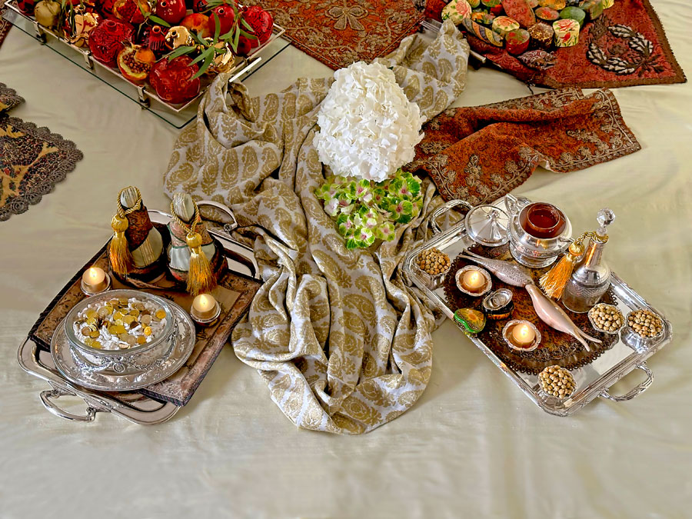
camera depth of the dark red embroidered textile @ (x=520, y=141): 1828mm.
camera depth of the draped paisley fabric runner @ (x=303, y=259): 1663mm.
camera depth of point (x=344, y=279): 1656mm.
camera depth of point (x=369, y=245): 1661mm.
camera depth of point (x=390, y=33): 2065mm.
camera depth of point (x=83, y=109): 1886mm.
